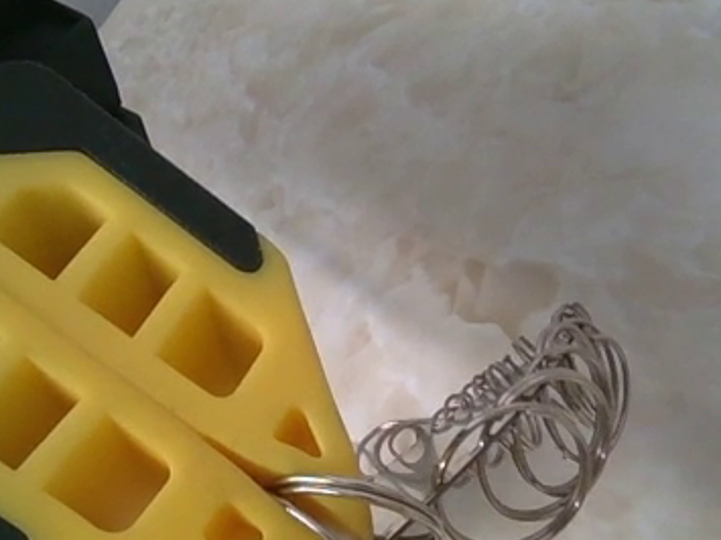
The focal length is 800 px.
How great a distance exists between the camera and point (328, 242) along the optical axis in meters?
0.326

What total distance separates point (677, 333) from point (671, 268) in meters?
0.021

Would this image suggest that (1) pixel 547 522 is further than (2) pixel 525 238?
No

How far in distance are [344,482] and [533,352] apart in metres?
0.150

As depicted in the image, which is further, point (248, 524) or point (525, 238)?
point (525, 238)

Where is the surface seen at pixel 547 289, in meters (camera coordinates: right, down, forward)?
(0.057, 0.006, 0.245)

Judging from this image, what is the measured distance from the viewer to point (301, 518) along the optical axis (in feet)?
0.299

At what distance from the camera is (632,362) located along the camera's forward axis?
8.40 inches

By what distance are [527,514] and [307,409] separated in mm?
132

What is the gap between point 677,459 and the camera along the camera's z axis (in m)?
0.192

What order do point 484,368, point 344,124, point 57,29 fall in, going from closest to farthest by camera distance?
point 57,29 < point 484,368 < point 344,124

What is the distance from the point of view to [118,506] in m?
0.091

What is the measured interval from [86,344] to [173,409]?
12 millimetres

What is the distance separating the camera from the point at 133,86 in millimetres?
550

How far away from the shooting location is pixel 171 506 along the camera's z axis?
0.086m

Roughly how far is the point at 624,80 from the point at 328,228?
126mm

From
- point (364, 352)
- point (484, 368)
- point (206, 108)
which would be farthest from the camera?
point (206, 108)

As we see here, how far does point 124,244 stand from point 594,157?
0.644 feet

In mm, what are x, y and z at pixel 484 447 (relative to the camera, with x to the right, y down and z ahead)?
(35, 50, 219)

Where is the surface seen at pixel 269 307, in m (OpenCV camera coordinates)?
(-0.011, 0.005, 0.098)

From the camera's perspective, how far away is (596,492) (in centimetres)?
20.1

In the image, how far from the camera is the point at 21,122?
9.8 cm

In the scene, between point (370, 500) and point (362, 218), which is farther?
point (362, 218)
